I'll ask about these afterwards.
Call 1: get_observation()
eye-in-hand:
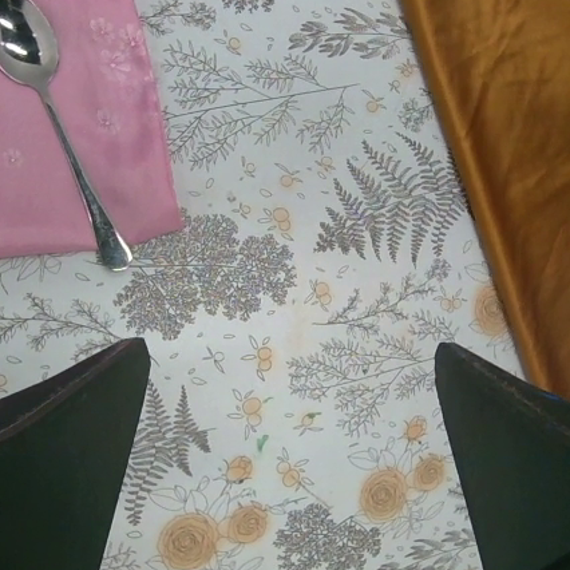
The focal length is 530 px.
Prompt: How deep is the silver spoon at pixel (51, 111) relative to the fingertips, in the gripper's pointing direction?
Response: About 196 millimetres along the axis.

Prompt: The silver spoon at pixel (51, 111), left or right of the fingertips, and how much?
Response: Best guess: 144 millimetres to the left.

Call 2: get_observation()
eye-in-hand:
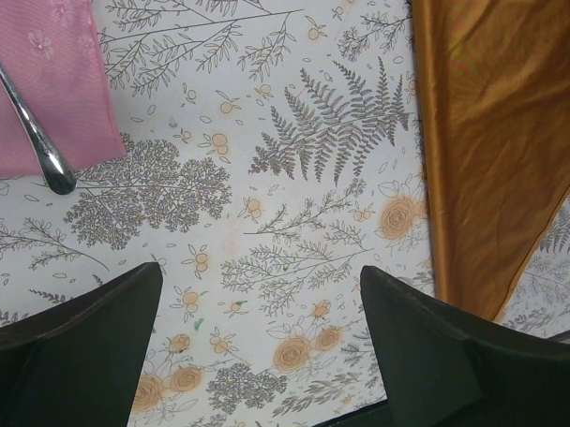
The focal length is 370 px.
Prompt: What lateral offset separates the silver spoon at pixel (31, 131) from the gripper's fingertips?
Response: That's 144 millimetres to the left.

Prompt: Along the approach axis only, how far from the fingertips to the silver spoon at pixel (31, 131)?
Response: Looks like 110 millimetres.

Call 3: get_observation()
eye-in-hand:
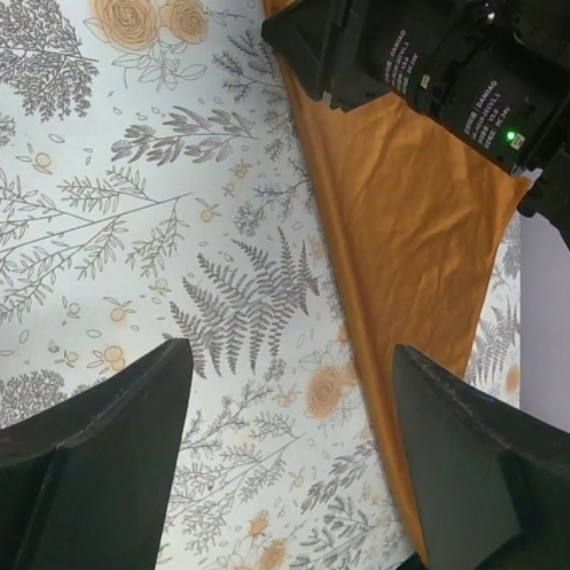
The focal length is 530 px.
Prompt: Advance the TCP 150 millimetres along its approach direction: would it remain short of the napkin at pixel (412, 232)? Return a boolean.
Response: true

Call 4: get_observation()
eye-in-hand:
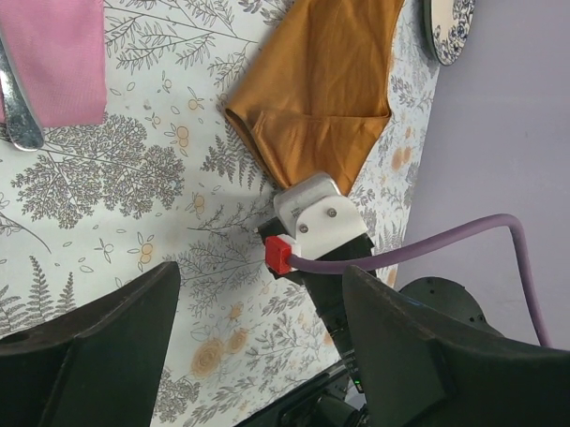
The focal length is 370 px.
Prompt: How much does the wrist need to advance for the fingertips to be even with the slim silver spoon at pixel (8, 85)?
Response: The slim silver spoon at pixel (8, 85) is 102 millimetres ahead.

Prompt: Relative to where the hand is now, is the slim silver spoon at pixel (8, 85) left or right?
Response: Left, no doubt.

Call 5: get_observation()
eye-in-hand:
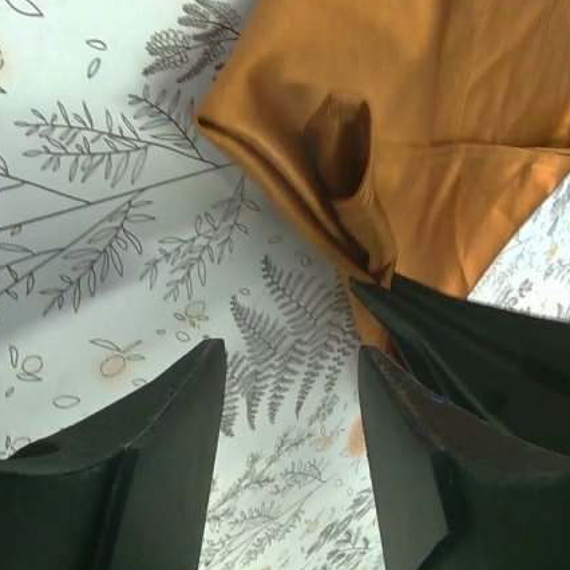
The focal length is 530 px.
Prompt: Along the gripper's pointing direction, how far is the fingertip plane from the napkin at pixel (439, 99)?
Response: About 132 millimetres along the axis.

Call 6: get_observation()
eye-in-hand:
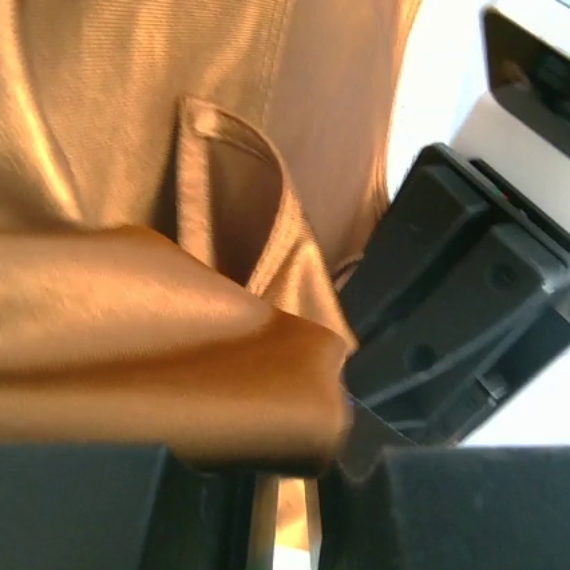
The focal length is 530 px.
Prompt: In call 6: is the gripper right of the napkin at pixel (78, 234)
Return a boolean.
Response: true

